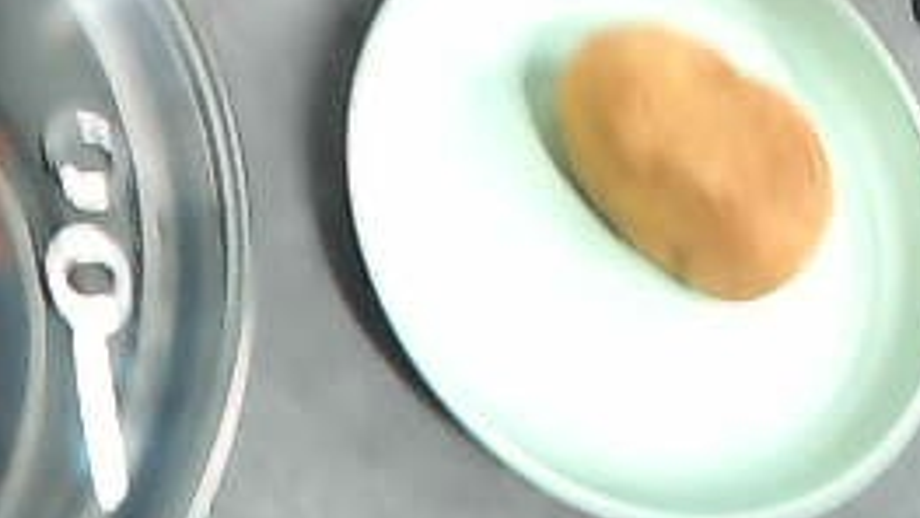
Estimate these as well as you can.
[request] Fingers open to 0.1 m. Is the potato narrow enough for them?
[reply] Yes
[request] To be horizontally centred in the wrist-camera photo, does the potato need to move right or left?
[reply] Left
